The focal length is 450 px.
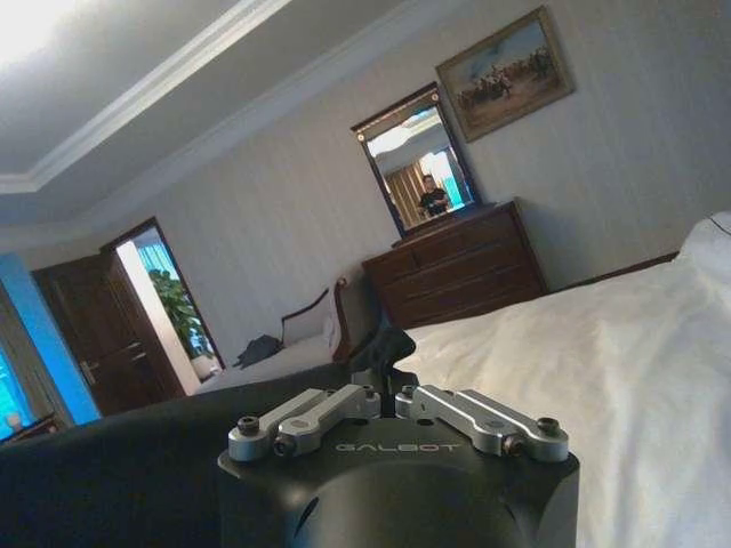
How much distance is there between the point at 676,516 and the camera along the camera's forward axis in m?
0.527

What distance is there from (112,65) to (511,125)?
2670mm

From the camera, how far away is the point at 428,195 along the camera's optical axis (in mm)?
3479

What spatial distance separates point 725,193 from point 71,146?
4.621 metres

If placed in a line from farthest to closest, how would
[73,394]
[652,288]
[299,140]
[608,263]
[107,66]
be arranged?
[73,394]
[299,140]
[608,263]
[107,66]
[652,288]

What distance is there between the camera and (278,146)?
12.622 ft

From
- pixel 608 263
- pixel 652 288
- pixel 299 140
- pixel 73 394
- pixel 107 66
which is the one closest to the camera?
pixel 652 288

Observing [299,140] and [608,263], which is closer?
[608,263]

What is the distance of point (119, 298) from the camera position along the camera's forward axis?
475.7 centimetres

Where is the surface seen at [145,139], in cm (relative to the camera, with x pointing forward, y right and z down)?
(361.2, -174.1, -112.4)

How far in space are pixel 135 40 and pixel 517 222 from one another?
258.9 centimetres

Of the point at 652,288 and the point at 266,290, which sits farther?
the point at 266,290

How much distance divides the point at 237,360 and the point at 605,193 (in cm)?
361.8

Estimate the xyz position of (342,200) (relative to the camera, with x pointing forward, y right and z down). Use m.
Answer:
(3.762, -0.149, -0.651)

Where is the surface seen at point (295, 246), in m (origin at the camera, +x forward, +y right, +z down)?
(4.022, -0.579, -0.285)

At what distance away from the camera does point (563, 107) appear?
3.043 m

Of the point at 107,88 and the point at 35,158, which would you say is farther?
the point at 35,158

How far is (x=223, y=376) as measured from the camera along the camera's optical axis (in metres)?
3.919

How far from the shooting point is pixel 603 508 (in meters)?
0.585

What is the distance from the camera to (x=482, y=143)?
3276 millimetres

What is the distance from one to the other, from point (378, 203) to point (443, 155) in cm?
64.2

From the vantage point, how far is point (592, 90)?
2.960 m

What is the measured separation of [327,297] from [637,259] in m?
2.361
